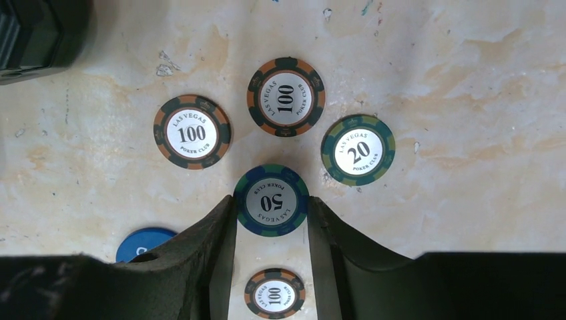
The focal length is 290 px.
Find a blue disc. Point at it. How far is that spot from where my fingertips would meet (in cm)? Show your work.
Where the fingertips would meet: at (275, 201), depth ≈ 14.9 cm
Blue disc: at (148, 238), depth ≈ 17.0 cm
Ahead = object depth - fingertip depth = 17.0 - 14.9 = 2.1 cm
Right of the fingertips ≈ -7.6 cm
Down from the fingertips ≈ 2.5 cm
Straight-line distance = √(ahead² + right² + down²) = √(2.1² + (-7.6)² + 2.5²) = 8.3 cm
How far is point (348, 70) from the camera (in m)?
0.145
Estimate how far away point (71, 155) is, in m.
0.155
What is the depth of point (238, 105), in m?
0.150
